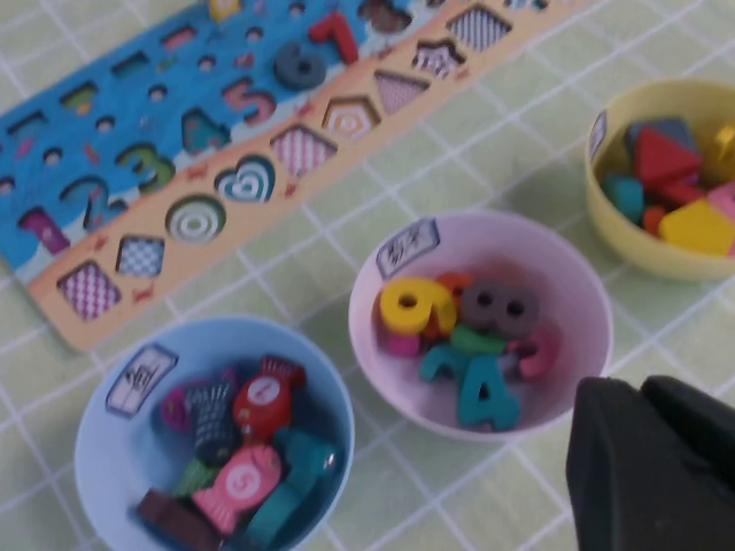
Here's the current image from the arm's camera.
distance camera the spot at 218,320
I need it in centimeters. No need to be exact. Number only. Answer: 33
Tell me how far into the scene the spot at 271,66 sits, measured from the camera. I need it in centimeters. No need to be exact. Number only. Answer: 47
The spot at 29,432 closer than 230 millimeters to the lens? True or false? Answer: False
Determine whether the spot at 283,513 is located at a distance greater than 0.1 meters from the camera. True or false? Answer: True
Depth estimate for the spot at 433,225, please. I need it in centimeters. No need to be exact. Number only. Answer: 36
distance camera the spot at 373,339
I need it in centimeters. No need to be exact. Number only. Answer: 36
